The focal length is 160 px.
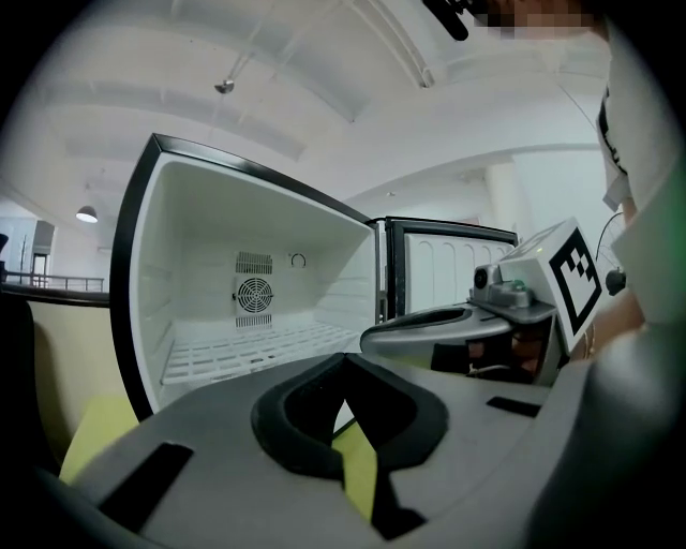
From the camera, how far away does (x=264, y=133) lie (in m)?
1.926

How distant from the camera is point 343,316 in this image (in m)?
0.394

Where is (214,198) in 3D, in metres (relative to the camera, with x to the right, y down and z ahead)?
(-0.178, -0.103, 0.175)

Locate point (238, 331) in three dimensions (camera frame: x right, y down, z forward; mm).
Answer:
(-240, 132, 315)

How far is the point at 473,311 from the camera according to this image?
0.112 metres

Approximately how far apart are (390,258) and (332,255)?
0.528ft

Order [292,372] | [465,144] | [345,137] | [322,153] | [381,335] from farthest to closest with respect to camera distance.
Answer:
[322,153]
[345,137]
[465,144]
[381,335]
[292,372]

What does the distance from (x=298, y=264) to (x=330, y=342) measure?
0.785ft

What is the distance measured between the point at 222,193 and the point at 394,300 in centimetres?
34.1

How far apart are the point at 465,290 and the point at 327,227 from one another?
0.350m

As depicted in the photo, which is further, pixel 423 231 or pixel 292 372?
pixel 423 231

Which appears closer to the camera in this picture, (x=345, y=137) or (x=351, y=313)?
(x=351, y=313)

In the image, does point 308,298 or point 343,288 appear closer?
point 343,288

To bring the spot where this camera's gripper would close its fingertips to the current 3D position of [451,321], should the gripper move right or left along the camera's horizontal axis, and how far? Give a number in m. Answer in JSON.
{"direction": "right", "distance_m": 0.071}

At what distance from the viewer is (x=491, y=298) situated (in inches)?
4.29

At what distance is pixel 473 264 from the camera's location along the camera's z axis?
33.4cm

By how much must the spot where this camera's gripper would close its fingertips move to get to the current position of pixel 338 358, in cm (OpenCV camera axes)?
(-1.2, 0.1, -1.5)

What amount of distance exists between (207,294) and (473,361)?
1.352 feet

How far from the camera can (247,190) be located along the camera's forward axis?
0.568ft

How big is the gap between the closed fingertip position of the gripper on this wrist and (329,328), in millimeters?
310

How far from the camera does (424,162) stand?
50.15 inches

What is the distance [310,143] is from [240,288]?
3.080 metres

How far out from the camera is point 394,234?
0.324 m

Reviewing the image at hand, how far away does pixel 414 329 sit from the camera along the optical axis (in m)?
0.105

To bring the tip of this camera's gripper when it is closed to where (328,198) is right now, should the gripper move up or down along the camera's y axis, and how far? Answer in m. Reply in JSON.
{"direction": "up", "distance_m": 0.178}

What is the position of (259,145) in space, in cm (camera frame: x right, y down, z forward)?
(-145.7, -221.1, 215.8)

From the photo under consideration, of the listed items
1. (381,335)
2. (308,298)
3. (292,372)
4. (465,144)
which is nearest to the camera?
(292,372)
